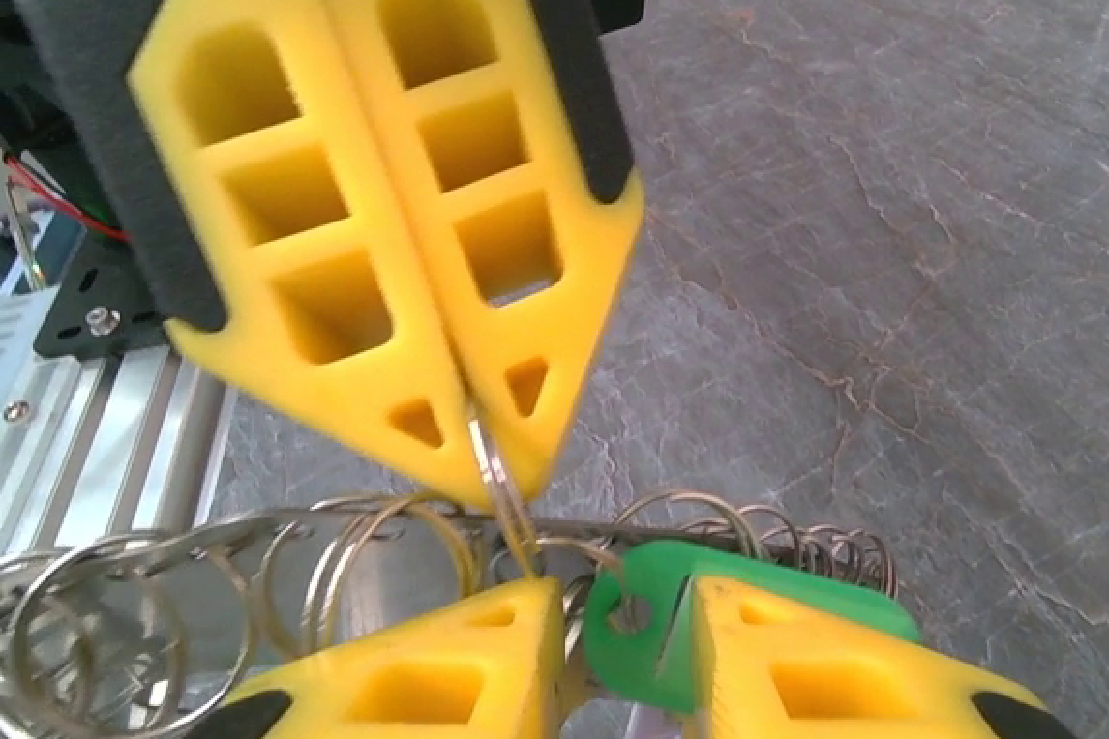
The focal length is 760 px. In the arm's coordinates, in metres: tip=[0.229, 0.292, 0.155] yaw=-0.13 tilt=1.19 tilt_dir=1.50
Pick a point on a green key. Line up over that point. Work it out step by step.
Green key: at (639, 643)
Spot straight below the gripper: (630, 615)
Gap right in the image ≈ 0.000 m
Gap up in the image ≈ -0.002 m
Image right, in the arm's axes = (cos(yaw), sin(yaw)) = (cos(-0.13), sin(-0.13)) = (0.992, -0.130)
Image up, in the arm's axes = (-sin(yaw), cos(yaw)) = (0.130, 0.992)
Move = gap right × image right + gap up × image up = 0.000 × (0.992, -0.130) + (-0.002) × (0.130, 0.992) = (0.000, -0.002) m
Target = tip + move = (0.229, 0.292) + (0.000, -0.002) = (0.229, 0.290) m
Distance to move = √(0.000² + (-0.002)²) = 0.002 m
Lined up already (within 0.02 m)? 0.002 < 0.02, so yes
